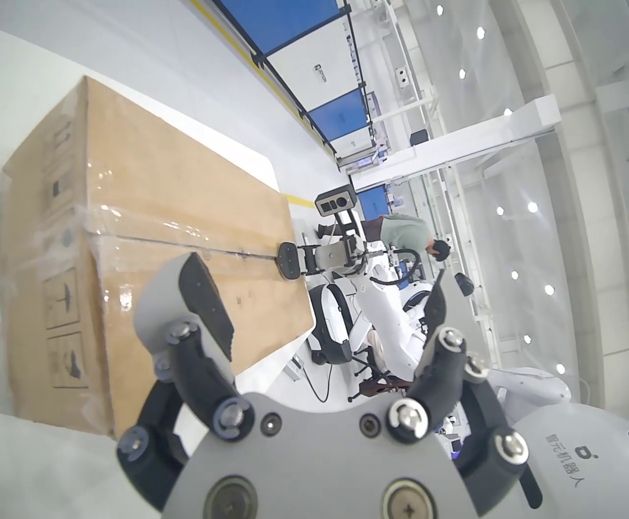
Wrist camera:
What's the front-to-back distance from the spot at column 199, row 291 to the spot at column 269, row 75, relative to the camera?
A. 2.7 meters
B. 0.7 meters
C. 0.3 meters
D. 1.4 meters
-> A
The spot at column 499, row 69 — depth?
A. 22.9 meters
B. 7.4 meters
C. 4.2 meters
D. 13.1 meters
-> C
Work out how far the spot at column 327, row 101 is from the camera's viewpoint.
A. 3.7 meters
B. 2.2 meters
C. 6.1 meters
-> A
